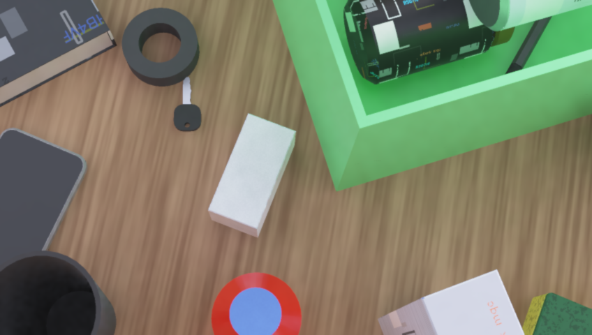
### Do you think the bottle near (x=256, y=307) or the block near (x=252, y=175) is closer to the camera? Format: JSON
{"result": "bottle"}

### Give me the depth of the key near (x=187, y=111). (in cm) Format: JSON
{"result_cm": 63.8}

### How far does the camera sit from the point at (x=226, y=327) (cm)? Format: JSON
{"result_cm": 50.6}

